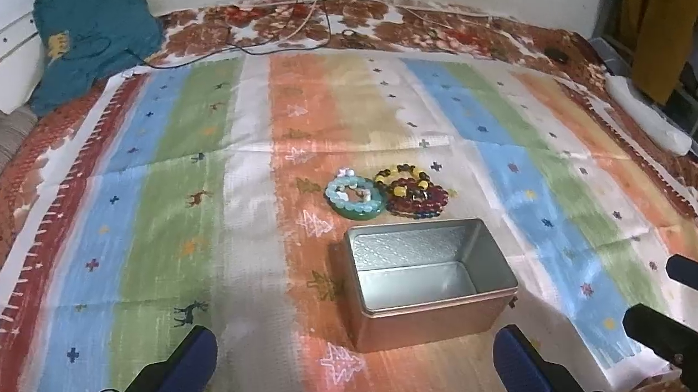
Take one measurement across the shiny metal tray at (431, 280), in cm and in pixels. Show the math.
Real size ~ 11.2 cm
Edges: (426, 220), (435, 340)
Size in pixels = sqrt((435 - 426)**2 + (340 - 220)**2) = 120 px
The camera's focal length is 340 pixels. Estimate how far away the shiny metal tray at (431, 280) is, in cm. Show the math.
Distance from the camera = focal length * real size / size in pixels = 340 * 11.2 / 120 = 31.7 cm
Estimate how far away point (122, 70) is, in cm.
62.9
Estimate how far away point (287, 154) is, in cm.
46.3
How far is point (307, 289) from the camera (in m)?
0.32
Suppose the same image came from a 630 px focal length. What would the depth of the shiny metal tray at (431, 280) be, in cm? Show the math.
Distance from the camera = focal length * real size / size in pixels = 630 * 11.2 / 120 = 58.8 cm
